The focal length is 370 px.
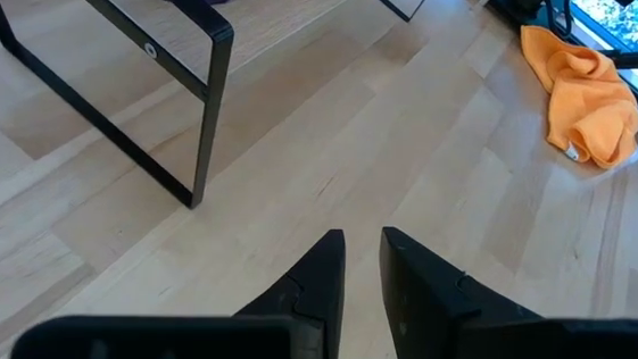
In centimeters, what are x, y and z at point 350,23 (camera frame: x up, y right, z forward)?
(19.8, 4.1, 46.9)

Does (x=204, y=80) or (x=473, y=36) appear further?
(x=473, y=36)

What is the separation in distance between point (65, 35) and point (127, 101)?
0.08 metres

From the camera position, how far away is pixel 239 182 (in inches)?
12.47

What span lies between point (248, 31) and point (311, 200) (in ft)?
0.56

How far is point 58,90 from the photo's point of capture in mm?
299

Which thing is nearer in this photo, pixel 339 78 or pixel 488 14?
pixel 339 78

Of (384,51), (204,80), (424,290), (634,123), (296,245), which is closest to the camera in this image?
(424,290)

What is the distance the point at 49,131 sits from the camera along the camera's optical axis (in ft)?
0.92

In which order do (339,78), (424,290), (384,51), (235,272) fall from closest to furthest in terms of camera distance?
(424,290), (235,272), (339,78), (384,51)

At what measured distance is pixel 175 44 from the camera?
0.569 ft

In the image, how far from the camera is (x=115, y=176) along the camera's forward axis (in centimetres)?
28.3

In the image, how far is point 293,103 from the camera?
14.84 inches

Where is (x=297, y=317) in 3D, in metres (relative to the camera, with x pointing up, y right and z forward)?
(-0.022, -0.003, 0.059)

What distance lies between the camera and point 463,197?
400 millimetres

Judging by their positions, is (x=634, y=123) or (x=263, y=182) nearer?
(x=263, y=182)

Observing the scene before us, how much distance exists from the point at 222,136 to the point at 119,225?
0.11 meters

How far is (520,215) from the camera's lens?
1.373 feet

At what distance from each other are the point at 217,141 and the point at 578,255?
1.391ft

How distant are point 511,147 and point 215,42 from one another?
0.43 m

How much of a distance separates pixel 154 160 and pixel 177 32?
14.9 cm

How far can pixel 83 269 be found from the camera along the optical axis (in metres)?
0.25

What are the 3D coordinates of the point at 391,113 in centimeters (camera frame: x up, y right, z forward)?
(7.6, 8.3, 42.1)
